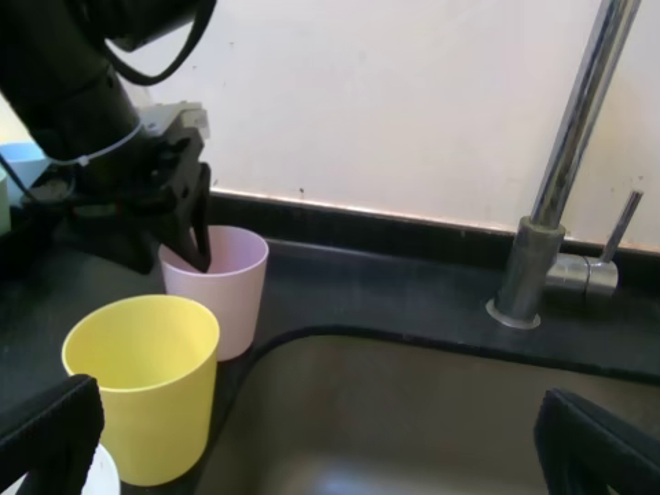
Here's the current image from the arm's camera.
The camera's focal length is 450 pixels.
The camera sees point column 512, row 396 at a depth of 0.338 m.
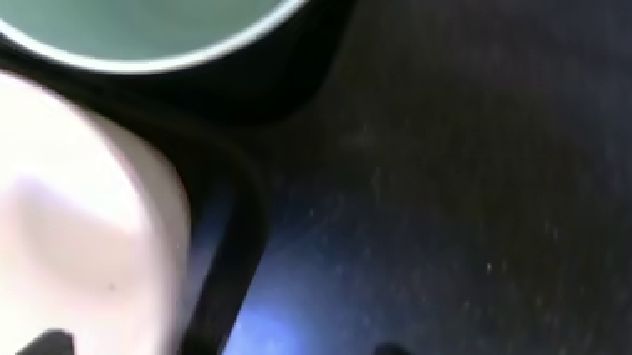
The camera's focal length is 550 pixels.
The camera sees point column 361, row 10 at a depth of 0.155 m.
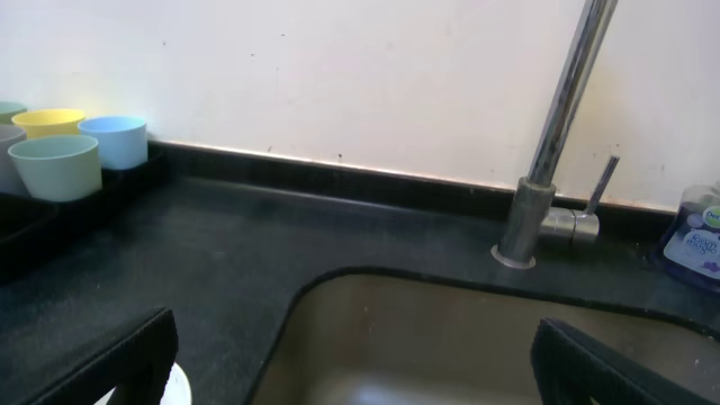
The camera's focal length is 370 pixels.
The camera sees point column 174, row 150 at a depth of 0.512 m.
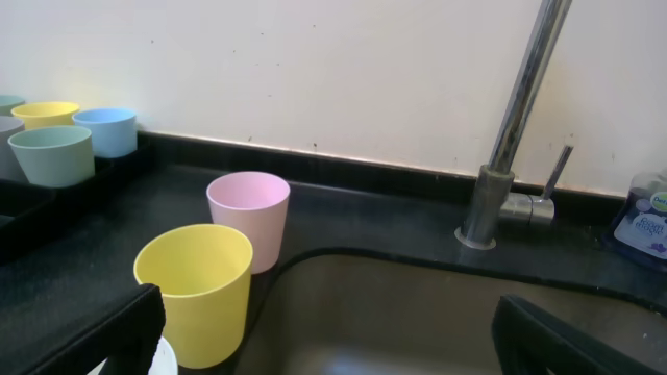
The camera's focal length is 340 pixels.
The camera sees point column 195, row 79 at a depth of 0.477 m.
